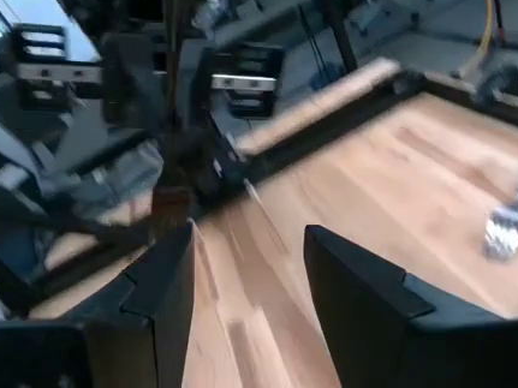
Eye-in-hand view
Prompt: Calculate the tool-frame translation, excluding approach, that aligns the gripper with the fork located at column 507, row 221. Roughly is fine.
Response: 26 cm right, 12 cm down

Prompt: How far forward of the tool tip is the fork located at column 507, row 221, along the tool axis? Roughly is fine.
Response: 23 cm

